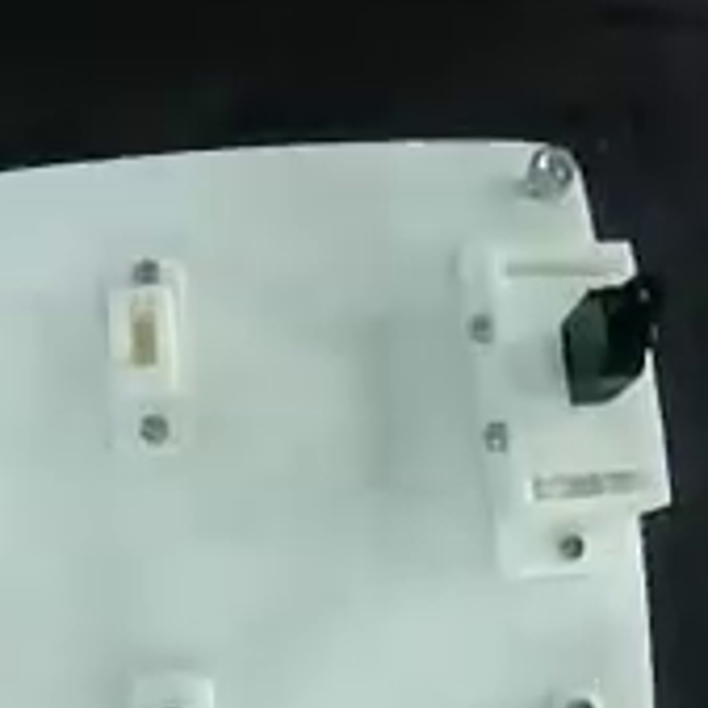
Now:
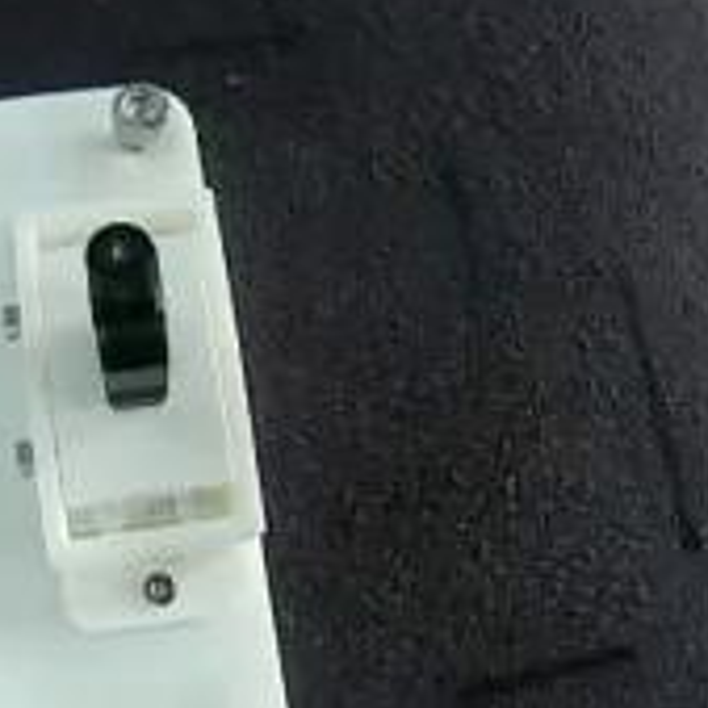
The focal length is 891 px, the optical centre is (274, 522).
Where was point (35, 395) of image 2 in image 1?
[499, 387]
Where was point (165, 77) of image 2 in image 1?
[561, 140]
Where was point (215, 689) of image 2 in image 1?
[603, 628]
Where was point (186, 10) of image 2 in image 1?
[555, 76]
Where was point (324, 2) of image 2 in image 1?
[659, 79]
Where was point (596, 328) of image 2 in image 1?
out of view
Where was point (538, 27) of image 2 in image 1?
out of view
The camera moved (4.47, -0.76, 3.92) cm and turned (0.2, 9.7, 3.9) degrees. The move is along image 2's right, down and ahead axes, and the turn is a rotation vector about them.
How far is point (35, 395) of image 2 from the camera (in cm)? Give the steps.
Match in image 1: (499, 387)
Lens distortion: too large to triangulate
Depth by eye: about 11.4 cm
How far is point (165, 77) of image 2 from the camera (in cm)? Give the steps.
Match in image 1: (561, 140)
Lens distortion: too large to triangulate
Depth by eye: about 15.2 cm
